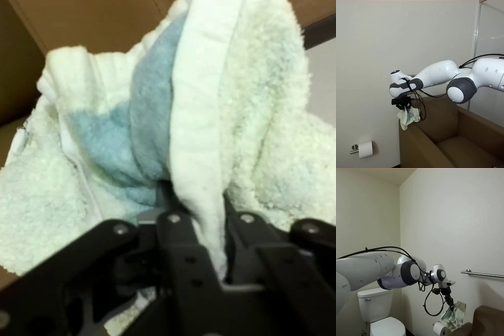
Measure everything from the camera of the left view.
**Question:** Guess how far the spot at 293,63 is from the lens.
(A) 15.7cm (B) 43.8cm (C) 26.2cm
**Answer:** A

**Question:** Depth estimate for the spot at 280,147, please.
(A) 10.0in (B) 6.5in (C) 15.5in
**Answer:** B

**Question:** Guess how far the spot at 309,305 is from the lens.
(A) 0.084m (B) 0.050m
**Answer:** A

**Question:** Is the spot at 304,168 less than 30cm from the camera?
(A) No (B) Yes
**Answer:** B

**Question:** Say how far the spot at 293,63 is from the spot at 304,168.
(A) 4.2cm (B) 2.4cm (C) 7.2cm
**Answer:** A

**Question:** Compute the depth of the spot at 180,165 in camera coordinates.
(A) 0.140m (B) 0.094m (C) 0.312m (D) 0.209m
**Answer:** A

